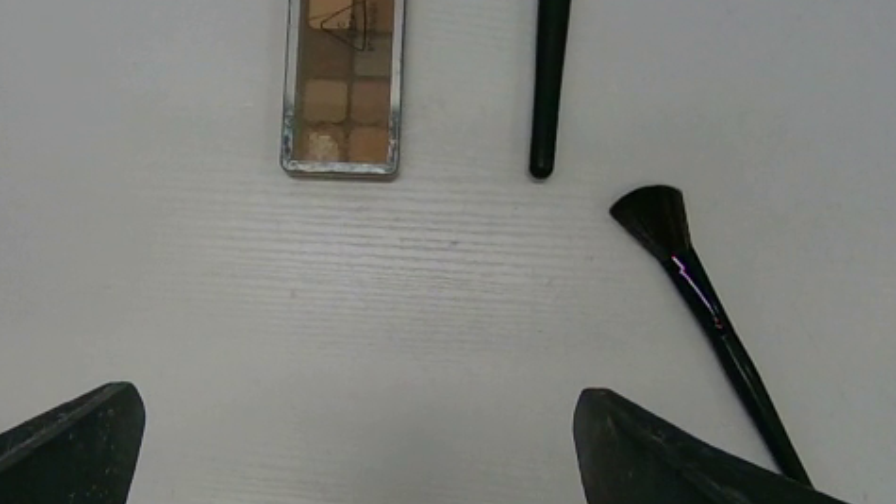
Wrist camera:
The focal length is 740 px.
In the camera image, which way does the gripper travel when it goes straight from the flat pink-brown rectangular eyeshadow palette near (344, 33) over to the straight black brush near (549, 23): left or right?
right
Seen by the camera, which item is not farther right, the flat pink-brown rectangular eyeshadow palette near (344, 33) or the straight black brush near (549, 23)?
the flat pink-brown rectangular eyeshadow palette
